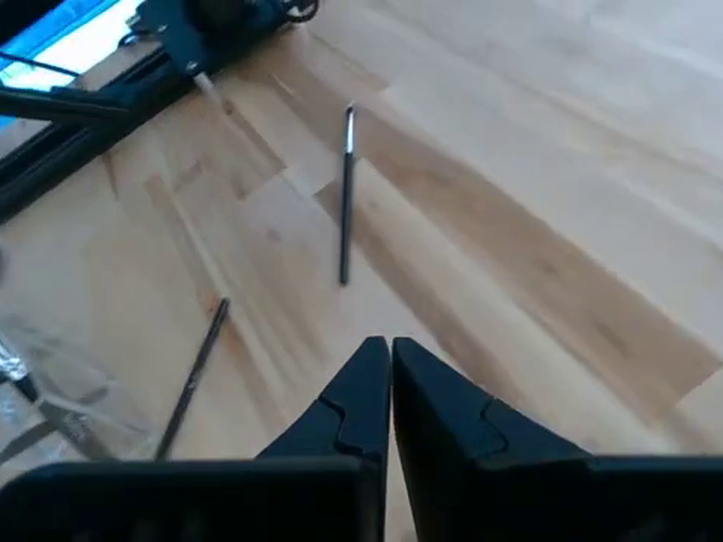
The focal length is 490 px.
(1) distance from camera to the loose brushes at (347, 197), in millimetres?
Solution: 322 millimetres from the camera.
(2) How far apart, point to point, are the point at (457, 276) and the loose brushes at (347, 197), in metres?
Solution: Roughly 0.097 metres in a straight line.
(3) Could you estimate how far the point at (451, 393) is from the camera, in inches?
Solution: Depth: 3.0 inches.
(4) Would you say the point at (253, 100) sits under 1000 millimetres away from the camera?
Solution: Yes
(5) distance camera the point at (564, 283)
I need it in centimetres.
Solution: Roughly 24.5 centimetres from the viewpoint.
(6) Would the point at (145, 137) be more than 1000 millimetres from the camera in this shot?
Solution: No
